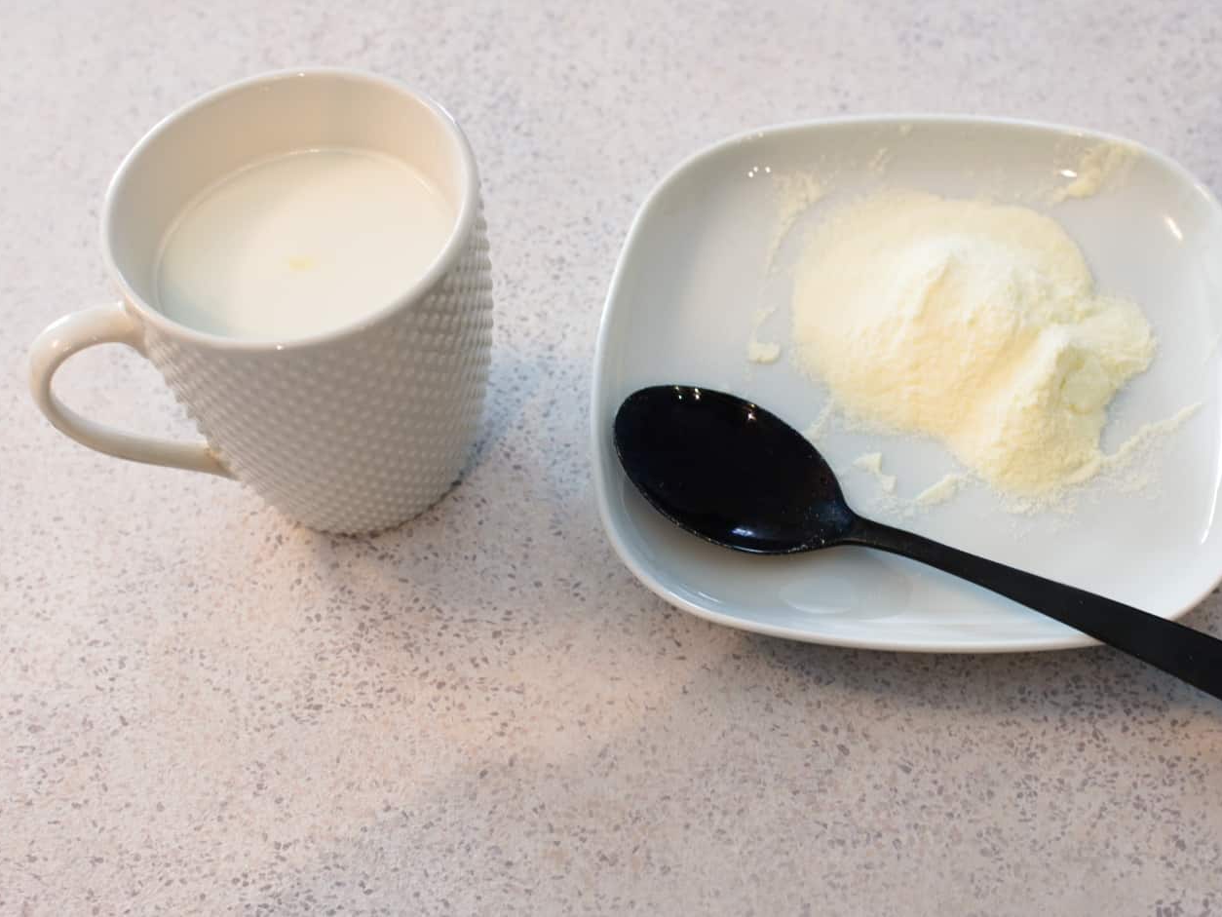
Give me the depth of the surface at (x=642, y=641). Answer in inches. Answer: Approximately 16.2 inches.
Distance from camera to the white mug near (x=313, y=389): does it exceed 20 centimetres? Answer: yes
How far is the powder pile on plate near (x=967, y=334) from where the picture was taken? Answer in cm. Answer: Close to 43.1 centimetres.
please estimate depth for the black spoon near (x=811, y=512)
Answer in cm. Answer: The depth is 40.8 centimetres.
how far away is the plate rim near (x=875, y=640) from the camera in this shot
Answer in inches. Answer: The plate rim near (x=875, y=640) sits about 15.1 inches away.
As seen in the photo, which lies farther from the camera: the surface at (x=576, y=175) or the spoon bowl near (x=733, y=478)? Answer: It's the surface at (x=576, y=175).
